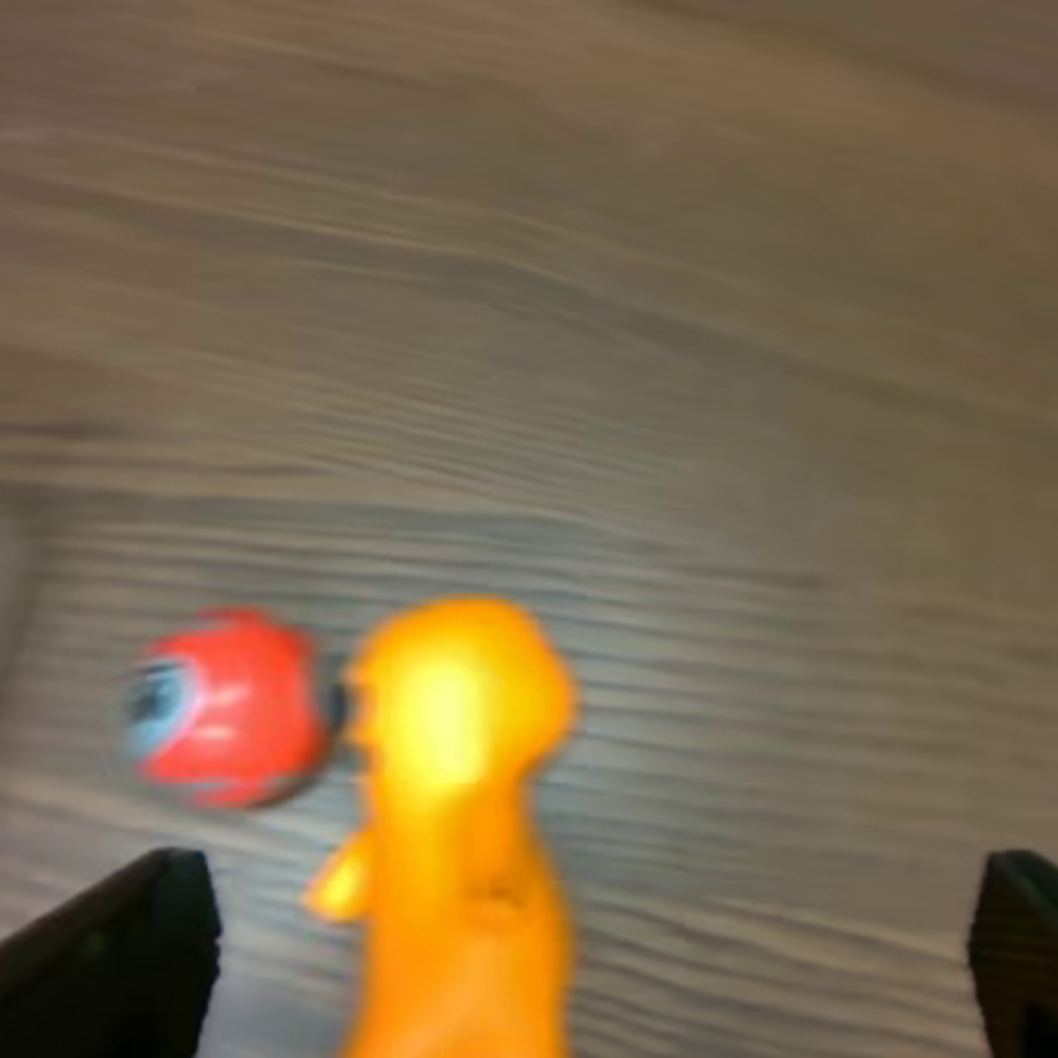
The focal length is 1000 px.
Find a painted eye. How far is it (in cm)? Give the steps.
Location: (163, 686)
Edges: (159, 665), (159, 747)
Apparent size = 747 - 665 = 82 px
Real size ≈ 2.3 cm
Depth = focal length * real size / apparent size = 1000 * 2.3 / 82 = 28.0 cm
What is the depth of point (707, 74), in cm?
44.0
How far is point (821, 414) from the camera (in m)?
0.394
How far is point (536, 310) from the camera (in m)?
0.391
